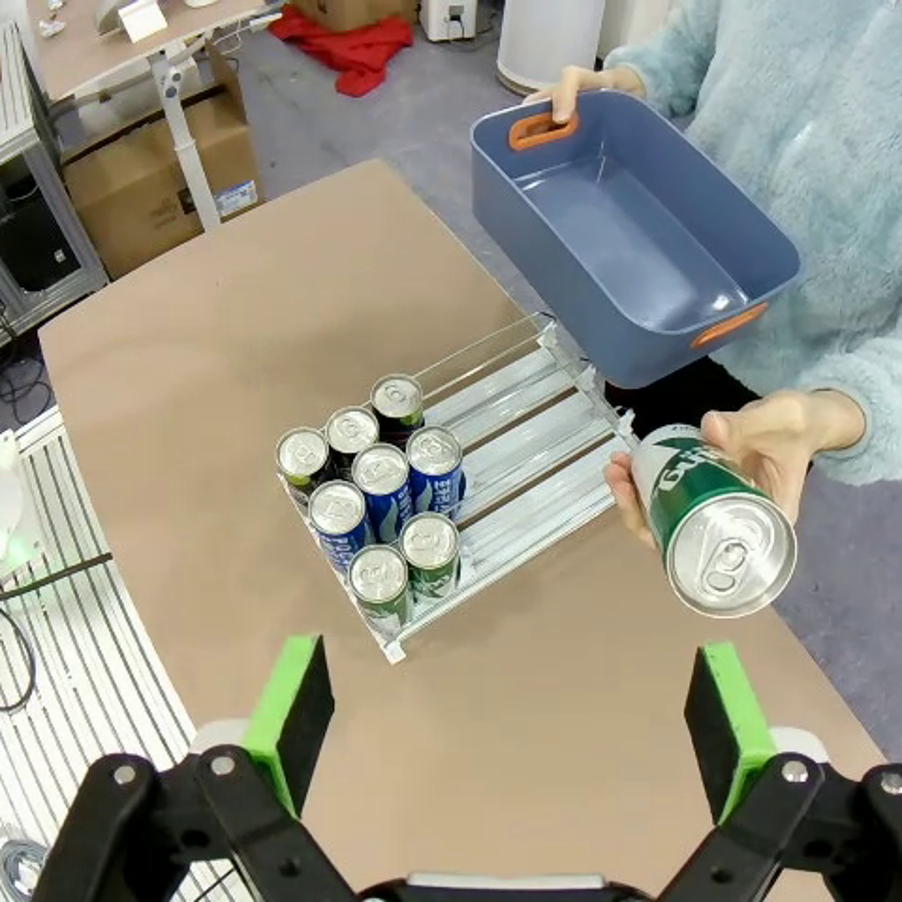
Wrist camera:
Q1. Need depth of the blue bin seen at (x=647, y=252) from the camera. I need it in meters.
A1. 0.617 meters

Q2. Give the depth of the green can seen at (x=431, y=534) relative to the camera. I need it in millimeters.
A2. 584 millimeters

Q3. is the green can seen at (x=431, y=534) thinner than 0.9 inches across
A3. Nope

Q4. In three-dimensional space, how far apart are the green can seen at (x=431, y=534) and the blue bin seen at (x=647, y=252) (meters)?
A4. 0.333 meters

